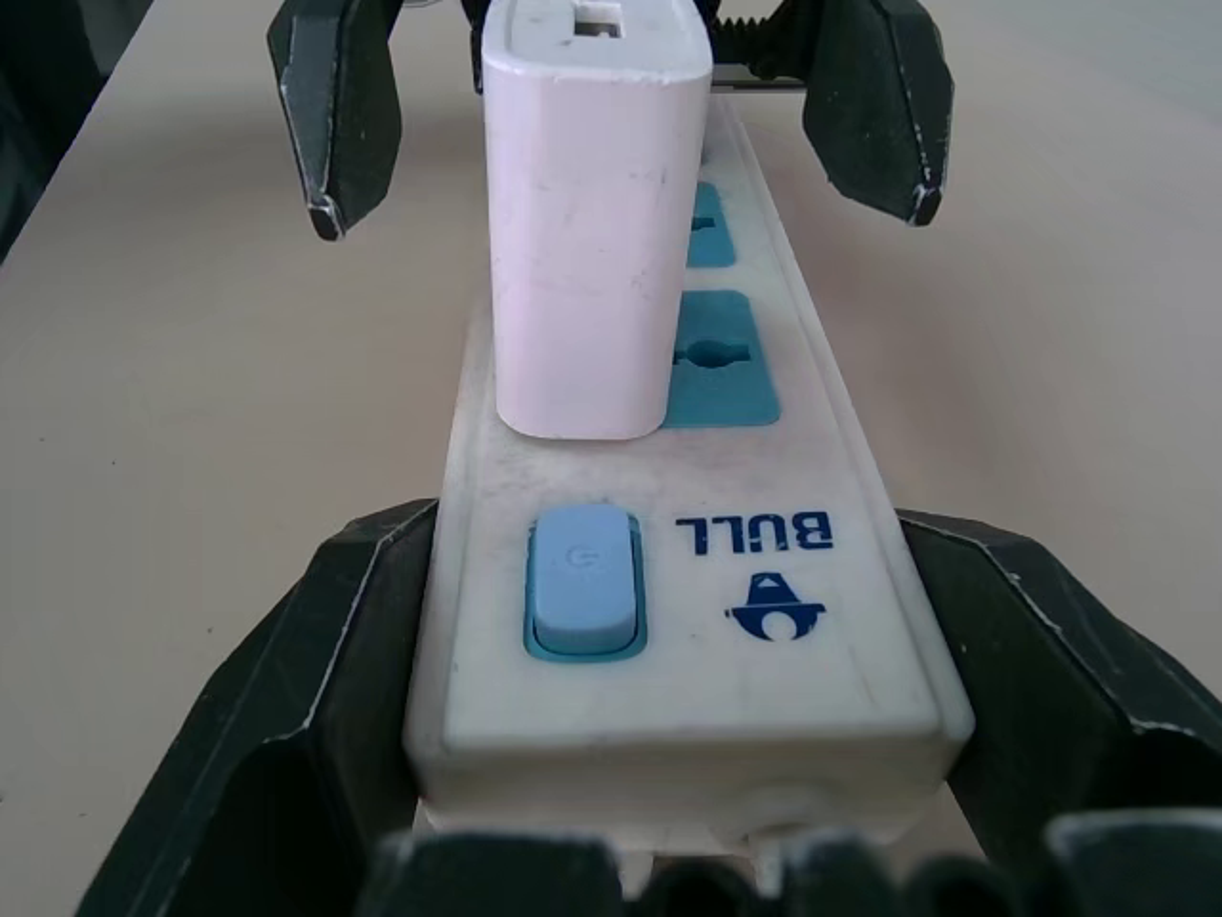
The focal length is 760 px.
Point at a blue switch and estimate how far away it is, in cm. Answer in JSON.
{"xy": [583, 577], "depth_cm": 8.0}
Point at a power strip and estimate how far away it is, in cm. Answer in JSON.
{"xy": [787, 698], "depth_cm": 7.3}
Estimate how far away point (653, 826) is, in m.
0.079
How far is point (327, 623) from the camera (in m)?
0.067
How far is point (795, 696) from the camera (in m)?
0.073
